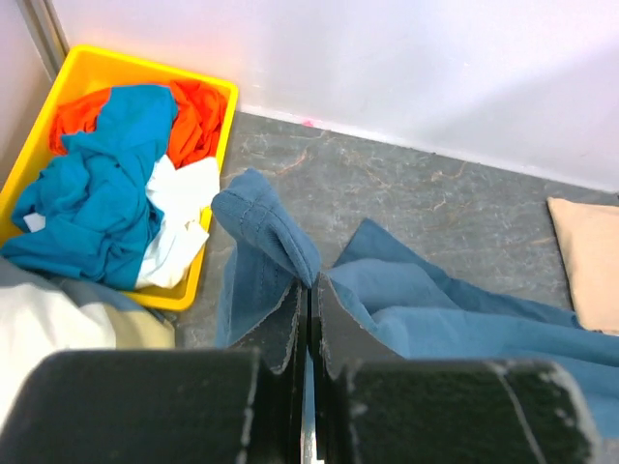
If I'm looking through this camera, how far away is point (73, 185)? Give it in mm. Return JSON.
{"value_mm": 430}
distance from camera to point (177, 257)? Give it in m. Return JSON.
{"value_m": 0.476}
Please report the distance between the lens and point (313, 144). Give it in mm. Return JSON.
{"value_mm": 688}
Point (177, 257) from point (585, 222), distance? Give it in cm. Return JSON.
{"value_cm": 80.2}
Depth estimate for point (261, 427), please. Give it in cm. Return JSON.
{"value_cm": 4.4}
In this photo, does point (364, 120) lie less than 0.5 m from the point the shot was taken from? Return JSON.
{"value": false}
